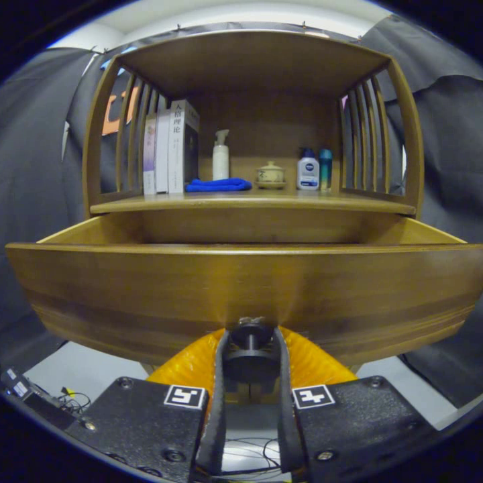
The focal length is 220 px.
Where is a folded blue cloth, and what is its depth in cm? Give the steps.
Position in the image: (217, 184)
Opposite edges: (186, 186), (251, 184)
Size in pixels = sqrt((251 - 186)**2 + (186 - 184)**2) = 65 px
Physical size ~ 14.8 cm
Distance = focal length * physical size / size in pixels = 220 * 14.8 / 65 = 50.1 cm
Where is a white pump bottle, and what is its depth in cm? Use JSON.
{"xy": [221, 155], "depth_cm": 52.5}
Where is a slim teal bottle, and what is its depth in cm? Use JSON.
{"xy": [325, 168], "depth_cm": 55.5}
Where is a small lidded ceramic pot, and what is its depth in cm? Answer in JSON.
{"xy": [270, 174], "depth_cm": 51.4}
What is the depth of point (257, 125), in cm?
53.3
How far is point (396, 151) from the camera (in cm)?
74.2
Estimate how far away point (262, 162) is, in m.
0.572
